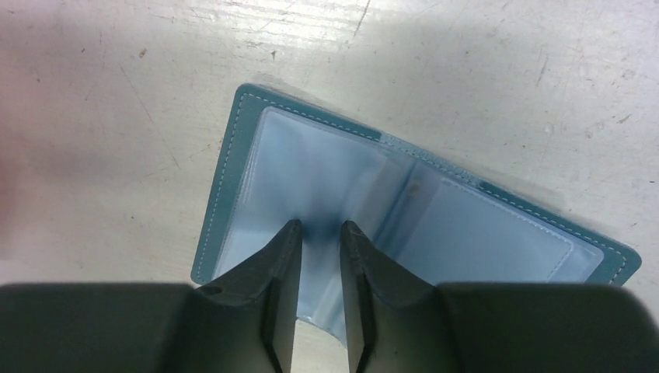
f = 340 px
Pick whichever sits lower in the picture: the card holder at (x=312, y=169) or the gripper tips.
the gripper tips
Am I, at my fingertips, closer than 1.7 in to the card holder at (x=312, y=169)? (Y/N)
Y
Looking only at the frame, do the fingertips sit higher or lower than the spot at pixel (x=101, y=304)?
higher
